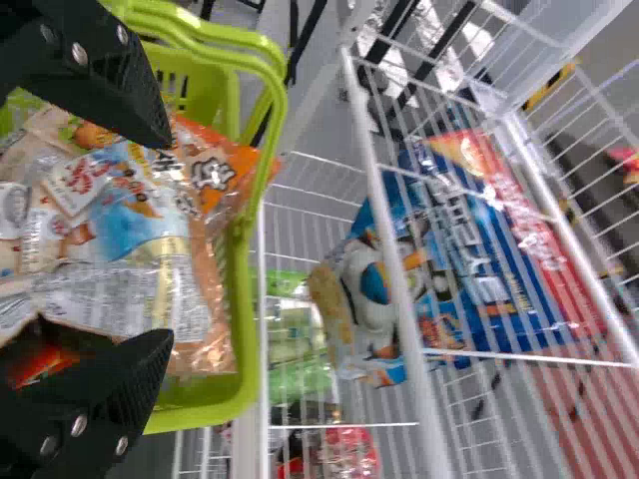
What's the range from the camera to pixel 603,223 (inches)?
41.4 in

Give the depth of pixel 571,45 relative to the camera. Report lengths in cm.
45.7 cm

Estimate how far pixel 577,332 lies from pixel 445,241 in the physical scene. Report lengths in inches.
6.0 in

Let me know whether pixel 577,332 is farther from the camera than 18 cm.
yep

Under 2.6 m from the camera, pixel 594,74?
yep

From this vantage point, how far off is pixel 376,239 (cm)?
49.7 cm

